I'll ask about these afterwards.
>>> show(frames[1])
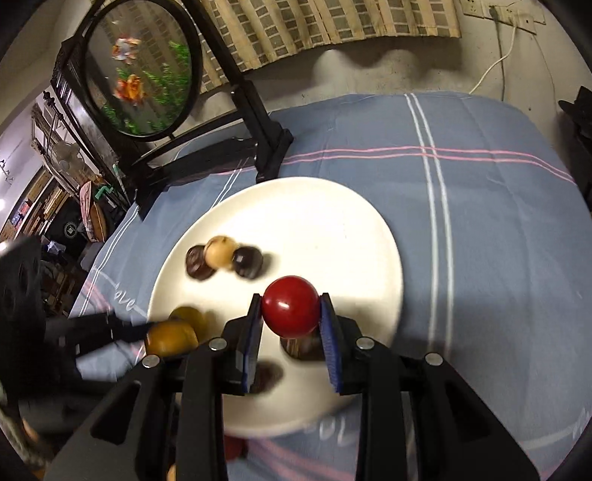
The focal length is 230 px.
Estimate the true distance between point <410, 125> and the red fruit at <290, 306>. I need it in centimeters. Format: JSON {"value_cm": 29.5}
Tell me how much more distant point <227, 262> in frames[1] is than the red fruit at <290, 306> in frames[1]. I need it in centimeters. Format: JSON {"value_cm": 11.9}
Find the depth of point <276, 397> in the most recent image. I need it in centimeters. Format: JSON {"value_cm": 14.4}
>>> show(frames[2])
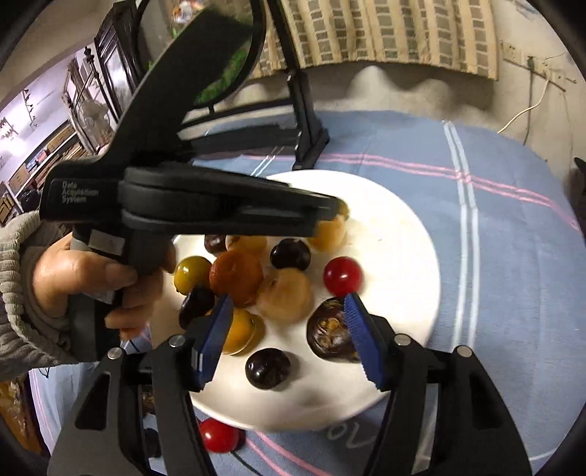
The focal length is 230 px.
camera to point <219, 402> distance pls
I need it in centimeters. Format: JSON {"value_cm": 11.9}
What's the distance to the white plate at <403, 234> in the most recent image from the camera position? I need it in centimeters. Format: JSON {"value_cm": 17.7}
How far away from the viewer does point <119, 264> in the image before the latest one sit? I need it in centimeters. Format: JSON {"value_cm": 36.6}
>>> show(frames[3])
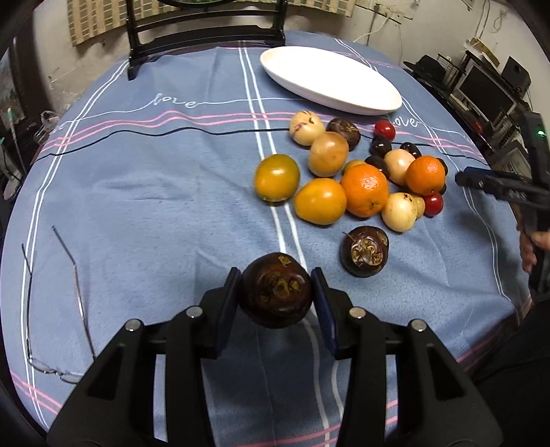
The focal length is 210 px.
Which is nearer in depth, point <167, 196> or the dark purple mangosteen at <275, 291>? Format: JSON {"value": "dark purple mangosteen at <275, 291>"}
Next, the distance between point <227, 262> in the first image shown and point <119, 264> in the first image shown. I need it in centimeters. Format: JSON {"value_cm": 32.3}
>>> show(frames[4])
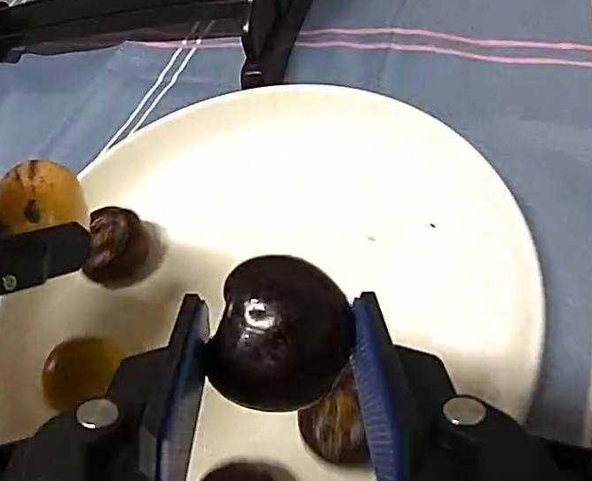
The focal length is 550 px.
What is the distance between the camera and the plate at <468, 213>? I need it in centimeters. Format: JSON {"value_cm": 23.2}
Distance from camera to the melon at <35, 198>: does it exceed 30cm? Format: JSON {"value": false}
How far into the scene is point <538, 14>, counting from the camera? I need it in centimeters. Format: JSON {"value_cm": 29.6}
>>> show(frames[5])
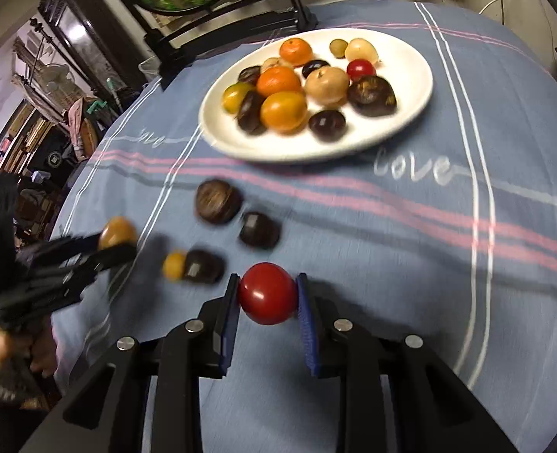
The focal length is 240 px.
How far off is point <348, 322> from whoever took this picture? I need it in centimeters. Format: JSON {"value_cm": 7.9}
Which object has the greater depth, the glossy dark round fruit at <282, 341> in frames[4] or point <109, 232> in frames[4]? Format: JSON {"value": "point <109, 232> in frames[4]"}
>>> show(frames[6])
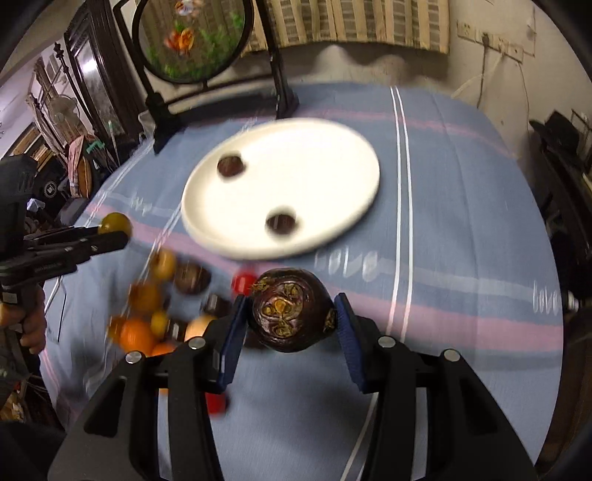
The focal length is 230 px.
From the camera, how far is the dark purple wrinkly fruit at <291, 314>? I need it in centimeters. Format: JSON {"value_cm": 10.1}
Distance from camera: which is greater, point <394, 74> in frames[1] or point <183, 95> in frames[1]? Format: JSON {"value": "point <394, 74> in frames[1]"}
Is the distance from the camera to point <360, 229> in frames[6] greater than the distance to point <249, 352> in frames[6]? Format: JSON {"value": true}
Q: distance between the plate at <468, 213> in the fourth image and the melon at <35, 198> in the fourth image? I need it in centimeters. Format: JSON {"value_cm": 17.8}
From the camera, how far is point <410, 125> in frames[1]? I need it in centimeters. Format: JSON {"value_cm": 26.2}
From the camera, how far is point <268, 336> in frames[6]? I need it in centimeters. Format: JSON {"value_cm": 10.1}
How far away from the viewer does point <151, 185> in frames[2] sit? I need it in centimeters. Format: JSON {"value_cm": 6.3}
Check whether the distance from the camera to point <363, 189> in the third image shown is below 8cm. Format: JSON {"value": false}
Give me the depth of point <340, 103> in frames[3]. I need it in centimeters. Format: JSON {"value_cm": 23.1}
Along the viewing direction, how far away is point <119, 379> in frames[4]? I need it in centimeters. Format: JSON {"value_cm": 9.1}
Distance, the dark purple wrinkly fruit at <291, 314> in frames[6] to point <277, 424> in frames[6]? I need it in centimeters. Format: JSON {"value_cm": 12.1}
